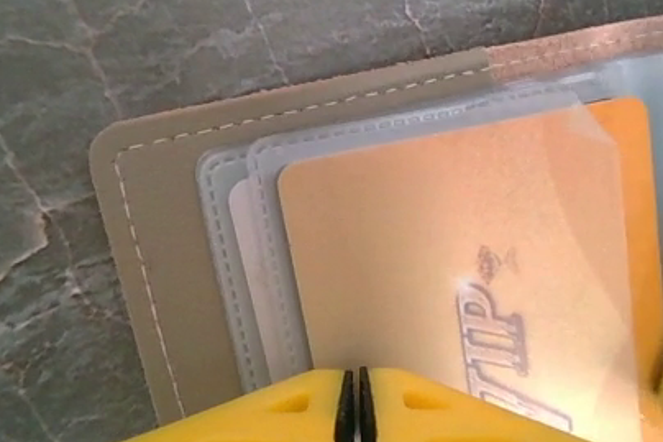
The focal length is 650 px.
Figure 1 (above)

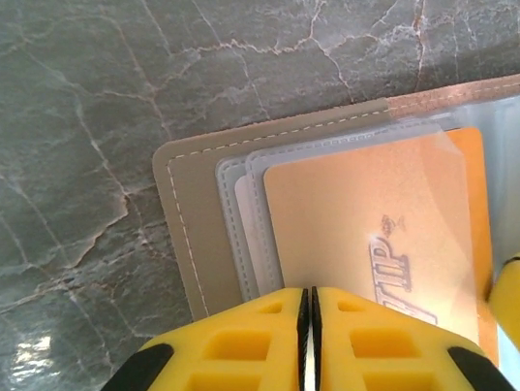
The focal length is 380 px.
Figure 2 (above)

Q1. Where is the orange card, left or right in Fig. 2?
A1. right

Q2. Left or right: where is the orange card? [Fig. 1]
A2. right

